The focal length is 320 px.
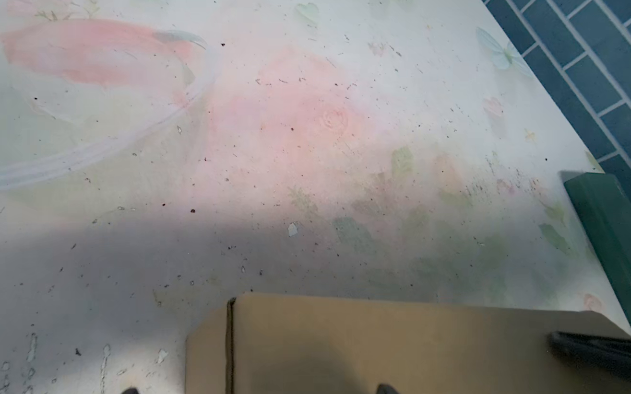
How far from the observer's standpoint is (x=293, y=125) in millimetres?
355

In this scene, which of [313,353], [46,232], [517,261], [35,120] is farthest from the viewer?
[517,261]

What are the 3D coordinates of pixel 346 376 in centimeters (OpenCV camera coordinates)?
(1.0, 5.6, 10.9)

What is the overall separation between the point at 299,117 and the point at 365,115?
0.09 m

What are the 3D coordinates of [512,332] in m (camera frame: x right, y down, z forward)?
(0.085, 0.056, 0.159)

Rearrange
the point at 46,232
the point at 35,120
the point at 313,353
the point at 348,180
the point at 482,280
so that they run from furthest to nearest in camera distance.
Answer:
the point at 482,280, the point at 348,180, the point at 35,120, the point at 46,232, the point at 313,353

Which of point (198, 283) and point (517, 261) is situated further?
point (517, 261)

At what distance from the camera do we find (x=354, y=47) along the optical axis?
45.7 centimetres

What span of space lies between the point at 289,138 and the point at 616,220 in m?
0.45

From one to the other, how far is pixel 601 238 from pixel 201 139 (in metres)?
0.52

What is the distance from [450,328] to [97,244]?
23.5cm

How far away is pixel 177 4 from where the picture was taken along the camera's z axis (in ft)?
1.15

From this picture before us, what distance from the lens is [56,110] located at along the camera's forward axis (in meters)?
0.24

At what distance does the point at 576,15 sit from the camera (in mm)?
645

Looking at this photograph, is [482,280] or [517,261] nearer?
[482,280]

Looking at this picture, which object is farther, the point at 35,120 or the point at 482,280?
the point at 482,280

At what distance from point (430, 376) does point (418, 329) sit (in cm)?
1.9

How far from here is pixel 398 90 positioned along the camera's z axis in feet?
1.51

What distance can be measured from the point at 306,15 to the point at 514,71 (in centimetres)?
37.4

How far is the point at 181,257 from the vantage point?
0.25m

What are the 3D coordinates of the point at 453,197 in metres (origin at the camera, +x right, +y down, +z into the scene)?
(0.158, 0.002, 0.421)

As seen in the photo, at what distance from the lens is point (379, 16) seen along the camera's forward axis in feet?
1.68

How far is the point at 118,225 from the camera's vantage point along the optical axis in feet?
0.76
